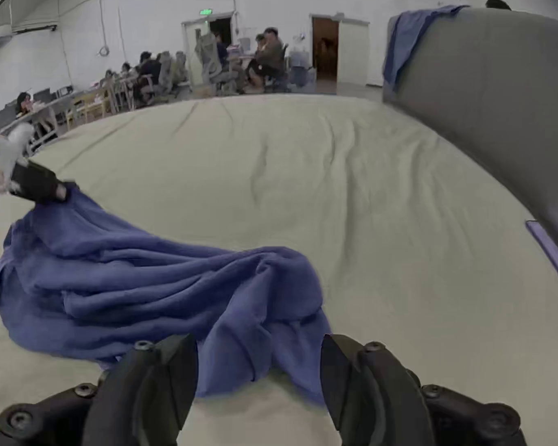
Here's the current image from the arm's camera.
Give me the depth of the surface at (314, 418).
Around 4.9 inches

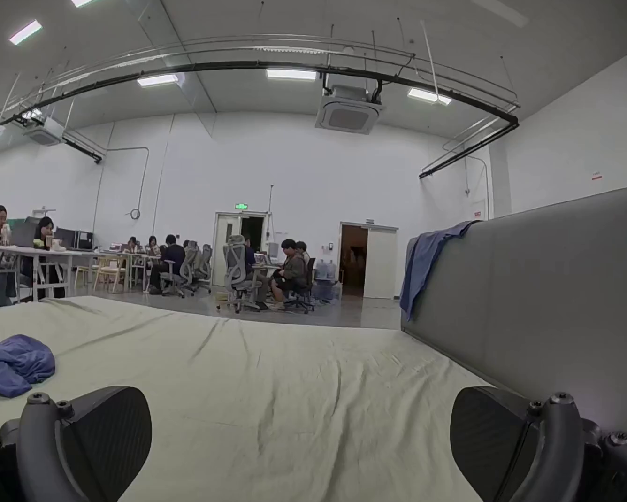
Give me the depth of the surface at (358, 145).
Around 296.1 inches

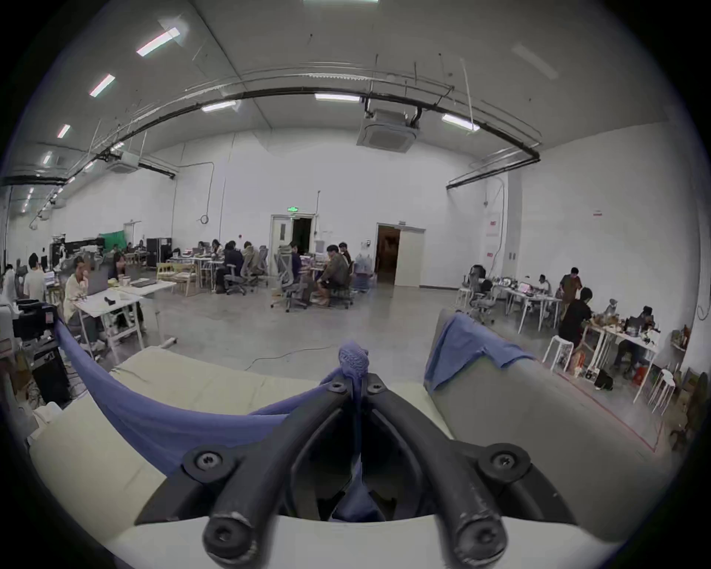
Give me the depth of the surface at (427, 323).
Around 147.7 inches

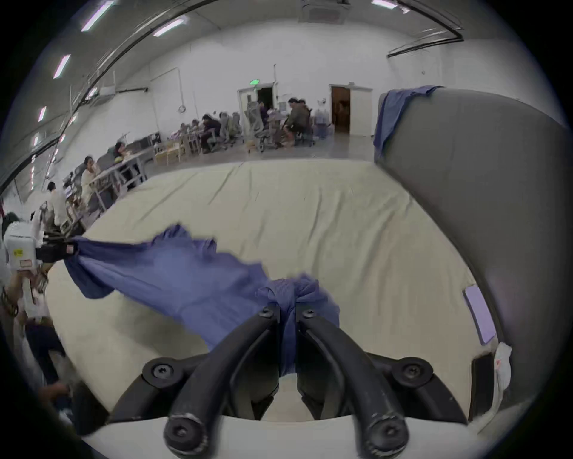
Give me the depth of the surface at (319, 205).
Around 23.4 inches

